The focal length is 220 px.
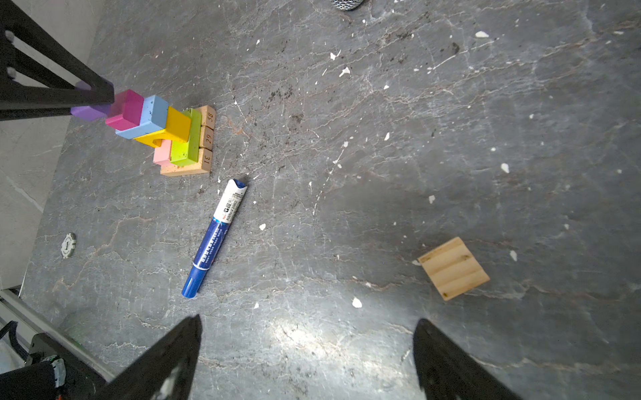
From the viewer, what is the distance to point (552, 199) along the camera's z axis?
0.476ft

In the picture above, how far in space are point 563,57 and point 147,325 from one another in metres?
0.459

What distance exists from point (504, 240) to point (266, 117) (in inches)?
9.36

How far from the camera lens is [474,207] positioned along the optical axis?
0.161m

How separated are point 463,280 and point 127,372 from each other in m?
0.173

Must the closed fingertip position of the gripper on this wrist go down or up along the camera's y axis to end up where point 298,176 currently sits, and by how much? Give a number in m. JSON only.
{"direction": "up", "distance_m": 0.073}

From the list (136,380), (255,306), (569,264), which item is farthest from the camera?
(255,306)

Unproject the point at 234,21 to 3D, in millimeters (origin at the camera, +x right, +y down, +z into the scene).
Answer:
(-101, -231, 307)

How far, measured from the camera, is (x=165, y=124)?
0.759 feet

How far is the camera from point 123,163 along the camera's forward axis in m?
0.360

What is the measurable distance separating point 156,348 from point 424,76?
239 millimetres

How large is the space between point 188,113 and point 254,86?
0.084m

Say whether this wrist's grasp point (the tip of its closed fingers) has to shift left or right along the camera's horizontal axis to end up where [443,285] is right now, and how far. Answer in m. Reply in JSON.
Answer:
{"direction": "right", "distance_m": 0.092}

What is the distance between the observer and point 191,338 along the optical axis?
8.1 cm

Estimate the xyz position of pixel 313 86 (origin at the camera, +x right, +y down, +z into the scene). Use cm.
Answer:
(0.6, -11.3, 23.6)

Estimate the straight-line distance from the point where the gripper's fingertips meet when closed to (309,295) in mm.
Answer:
108

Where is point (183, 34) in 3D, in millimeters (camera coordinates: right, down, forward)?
(-197, -248, 354)

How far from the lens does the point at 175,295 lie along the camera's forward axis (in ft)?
0.864

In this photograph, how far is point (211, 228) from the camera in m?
0.233

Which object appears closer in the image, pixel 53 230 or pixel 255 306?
pixel 255 306

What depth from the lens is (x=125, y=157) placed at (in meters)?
0.360

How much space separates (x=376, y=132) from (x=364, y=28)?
10.8 centimetres

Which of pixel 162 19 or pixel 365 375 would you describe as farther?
pixel 162 19

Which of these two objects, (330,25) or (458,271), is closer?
(458,271)

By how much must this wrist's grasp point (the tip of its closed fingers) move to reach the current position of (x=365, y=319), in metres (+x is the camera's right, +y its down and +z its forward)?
(0.047, 0.038, 0.083)

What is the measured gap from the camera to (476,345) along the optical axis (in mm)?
148

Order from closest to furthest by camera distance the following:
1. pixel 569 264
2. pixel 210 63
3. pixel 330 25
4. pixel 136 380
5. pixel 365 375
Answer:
1. pixel 136 380
2. pixel 569 264
3. pixel 365 375
4. pixel 330 25
5. pixel 210 63
